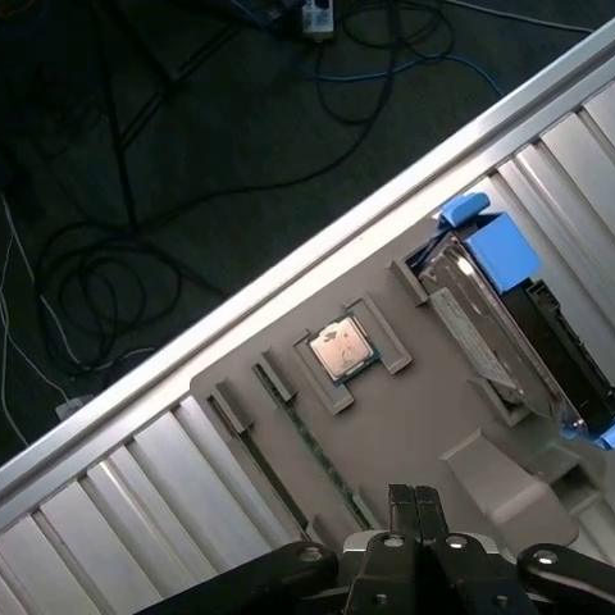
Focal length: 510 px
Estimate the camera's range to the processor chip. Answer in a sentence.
The processor chip is at a depth of 0.334 m.

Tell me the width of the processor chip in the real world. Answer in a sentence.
From the image, the width of the processor chip is estimated at 0.035 m.

